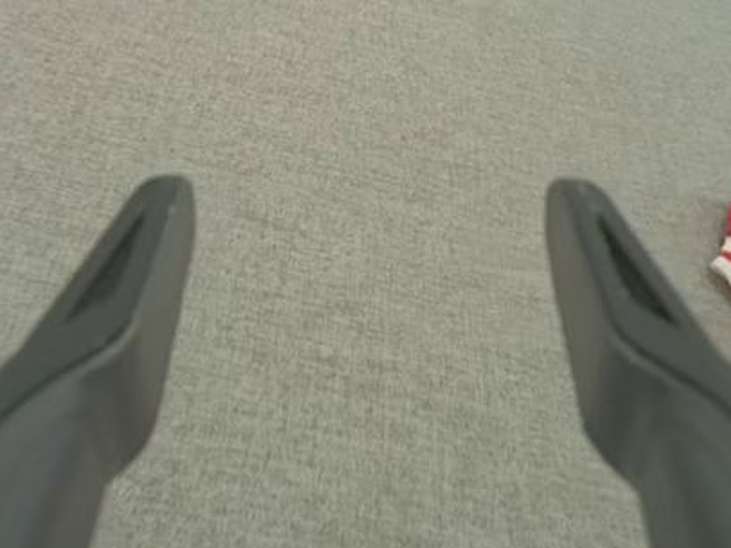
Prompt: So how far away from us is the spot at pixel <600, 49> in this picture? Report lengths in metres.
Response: Estimated at 0.336 metres.

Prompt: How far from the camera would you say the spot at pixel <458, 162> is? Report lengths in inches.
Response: About 10.3 inches.

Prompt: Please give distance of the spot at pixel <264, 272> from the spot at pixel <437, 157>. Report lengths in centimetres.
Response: That's roughly 7.4 centimetres.

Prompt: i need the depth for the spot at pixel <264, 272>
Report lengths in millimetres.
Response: About 213 millimetres from the camera.

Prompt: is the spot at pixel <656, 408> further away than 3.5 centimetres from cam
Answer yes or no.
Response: yes

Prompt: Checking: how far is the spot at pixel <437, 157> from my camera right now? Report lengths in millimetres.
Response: 259 millimetres.

